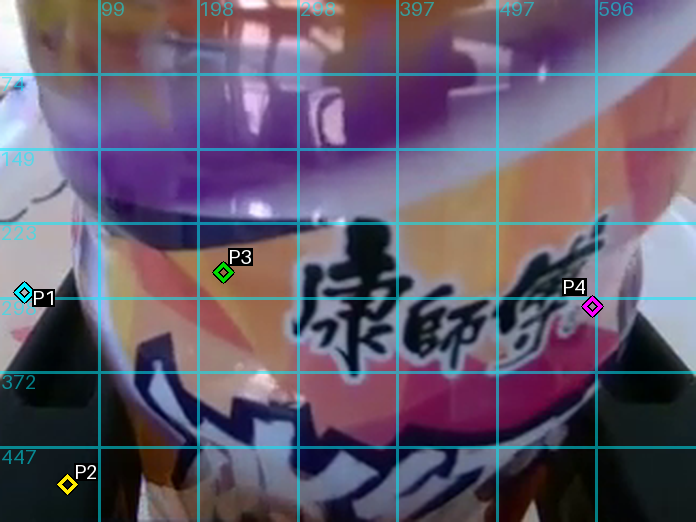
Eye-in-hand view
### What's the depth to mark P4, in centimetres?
7.1 centimetres

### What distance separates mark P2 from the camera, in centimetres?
7.0 centimetres

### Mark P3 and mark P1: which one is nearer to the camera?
mark P3

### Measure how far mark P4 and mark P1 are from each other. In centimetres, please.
16.8 centimetres

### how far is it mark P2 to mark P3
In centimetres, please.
2.9 centimetres

